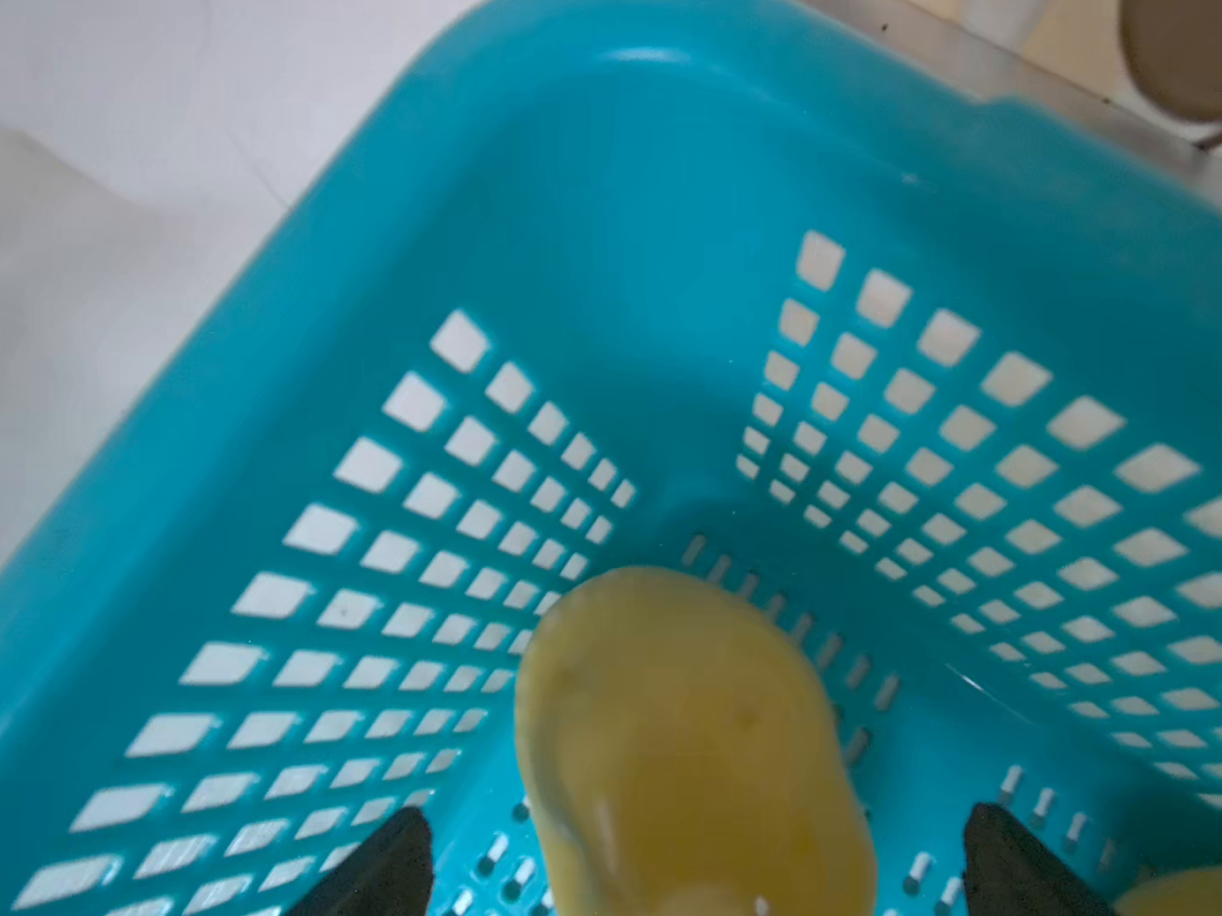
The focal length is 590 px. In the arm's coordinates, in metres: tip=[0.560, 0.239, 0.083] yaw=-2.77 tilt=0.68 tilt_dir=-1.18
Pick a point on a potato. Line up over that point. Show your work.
Potato: at (681, 722)
Where the gripper would land: (692, 821)
Error right in the image ≈ -0.002 m
Error up in the image ≈ 0.016 m
Image right, in the arm's axes = (cos(yaw), sin(yaw)) = (cos(-2.77), sin(-2.77)) = (-0.932, -0.363)
Image up, in the arm's axes = (-sin(yaw), cos(yaw)) = (0.363, -0.932)
Move = error right · image right + error up · image up = -0.002 · (-0.932, -0.363) + 0.016 · (0.363, -0.932) = (0.008, -0.014) m
New position = tip + move = (0.560, 0.239) + (0.008, -0.014) = (0.568, 0.225) m
Length of the move = √(0.008² + (-0.014)²) = 0.016 m
Lined up before the move (within 0.02 m)? 0.016 < 0.02, so yes
